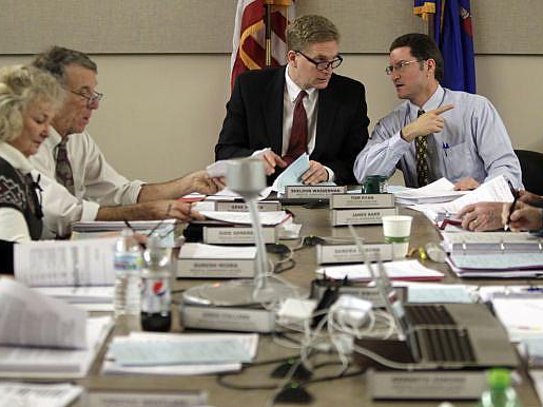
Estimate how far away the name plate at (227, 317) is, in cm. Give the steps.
Edges: (180, 316), (275, 321)
Actual size ≈ 18.7 cm
Size in pixels = √((275 - 180)² + (321 - 316)²) = 95 px
Focal length ≈ 900 px
Depth = focal length × actual size / size in pixels = 900 × 18.7 / 95 = 177.2 cm
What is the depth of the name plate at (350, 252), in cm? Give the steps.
Edges: (316, 255), (393, 252)
Actual size ≈ 20.9 cm
Size in pixels = √((393 - 316)² + (255 - 252)²) = 77 px
Depth = focal length × actual size / size in pixels = 900 × 20.9 / 77 = 244.3 cm
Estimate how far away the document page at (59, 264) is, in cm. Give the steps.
Edges: (13, 264), (113, 260)
Actual size ≈ 24.0 cm
Size in pixels = √((113 - 13)² + (264 - 260)²) = 100 px
Depth = focal length × actual size / size in pixels = 900 × 24.0 / 100 = 216.0 cm
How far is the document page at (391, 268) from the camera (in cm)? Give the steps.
Edges: (316, 272), (440, 272)
Actual size ≈ 31.4 cm
Size in pixels = 440 - 316 = 124 px
Depth = focal length × actual size / size in pixels = 900 × 31.4 / 124 = 227.9 cm
